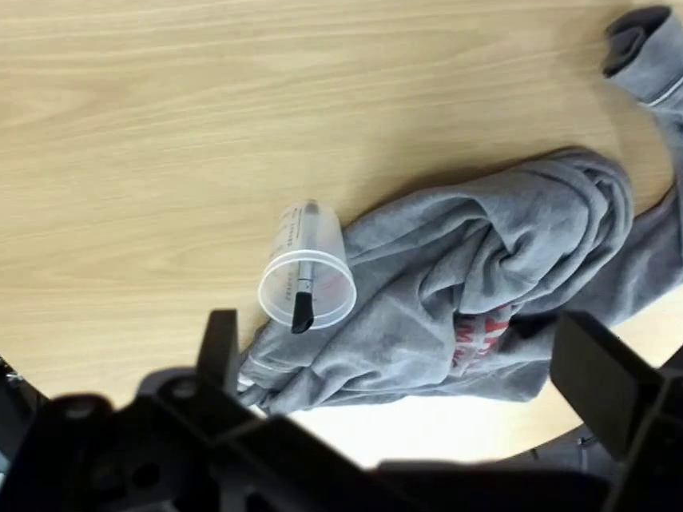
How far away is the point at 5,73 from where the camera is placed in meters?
0.51

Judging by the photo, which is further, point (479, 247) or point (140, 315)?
point (140, 315)

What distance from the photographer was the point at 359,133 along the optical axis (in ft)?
1.87

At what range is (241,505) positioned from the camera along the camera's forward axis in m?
0.10

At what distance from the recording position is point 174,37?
50.1 cm

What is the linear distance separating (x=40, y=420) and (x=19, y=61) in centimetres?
51.4

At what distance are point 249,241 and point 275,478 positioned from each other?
1.885ft

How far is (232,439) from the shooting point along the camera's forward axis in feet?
0.30

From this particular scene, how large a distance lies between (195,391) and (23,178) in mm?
570

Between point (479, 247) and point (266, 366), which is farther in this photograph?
point (266, 366)

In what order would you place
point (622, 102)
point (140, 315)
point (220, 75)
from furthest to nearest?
point (140, 315)
point (622, 102)
point (220, 75)

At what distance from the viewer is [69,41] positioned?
49.8 cm

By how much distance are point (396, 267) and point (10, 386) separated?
92.0cm

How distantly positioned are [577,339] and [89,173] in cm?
54.6

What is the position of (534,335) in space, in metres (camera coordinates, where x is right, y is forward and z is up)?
(0.218, 0.693, -0.092)

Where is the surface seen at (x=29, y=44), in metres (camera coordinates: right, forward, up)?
(-0.275, 0.497, 0.187)

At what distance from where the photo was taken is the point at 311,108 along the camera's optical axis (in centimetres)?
54.9

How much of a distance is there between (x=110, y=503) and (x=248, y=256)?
1.842 ft

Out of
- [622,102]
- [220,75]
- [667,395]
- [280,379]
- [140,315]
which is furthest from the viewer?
[280,379]

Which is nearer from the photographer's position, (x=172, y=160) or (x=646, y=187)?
(x=172, y=160)

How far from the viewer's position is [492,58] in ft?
1.74

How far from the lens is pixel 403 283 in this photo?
0.63m

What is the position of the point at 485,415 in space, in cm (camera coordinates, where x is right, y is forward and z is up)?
(20.6, 87.2, -23.3)
